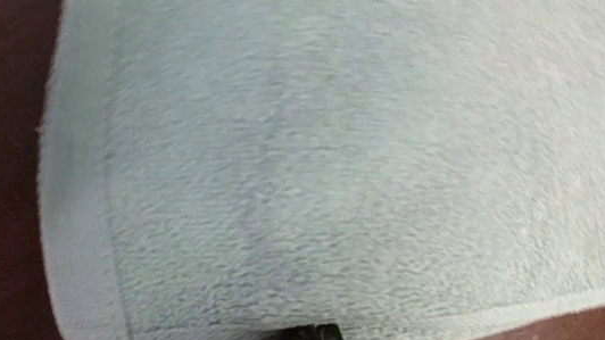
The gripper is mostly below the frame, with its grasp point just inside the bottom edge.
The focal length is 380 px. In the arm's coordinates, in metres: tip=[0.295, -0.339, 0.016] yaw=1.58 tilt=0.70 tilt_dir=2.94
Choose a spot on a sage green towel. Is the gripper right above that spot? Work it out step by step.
Sage green towel: pixel (367, 118)
Going straight down, the gripper lands at: (311, 336)
Gap right in the image: about 0.016 m
Gap up in the image: about 0.061 m
Image right, in the arm's axes = (cos(yaw), sin(yaw)) = (cos(1.58), sin(1.58)) = (-0.009, 1.000)
Image up, in the arm's axes = (-sin(yaw), cos(yaw)) = (-1.000, -0.009)
Move = gap right * image right + gap up * image up = 0.016 * (-0.009, 1.000) + 0.061 * (-1.000, -0.009) = (-0.061, 0.015) m
New position = tip + move = (0.295, -0.339) + (-0.061, 0.015) = (0.234, -0.324) m
Length of the move = sqrt((-0.061)^2 + 0.015^2) = 0.063 m
Lined up (within 0.02 m)? 0.063 >= 0.02, so no
